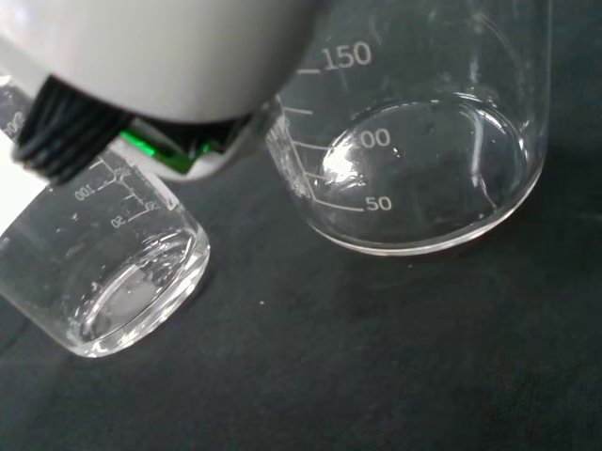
| depth reading for pixel (563, 289) | 0.110 m |
| pixel (4, 236) z distance from camera | 0.183 m |
| lens-to-pixel (588, 376) distance | 0.094 m |
| point-to-point distance pixel (574, 323)–pixel (563, 289) | 0.009 m |
| greater camera distance (pixel (394, 387), pixel (241, 205)) | pixel (241, 205) |
| pixel (95, 279) distance from viewpoint | 0.207 m |
| camera depth of pixel (574, 323) | 0.103 m |
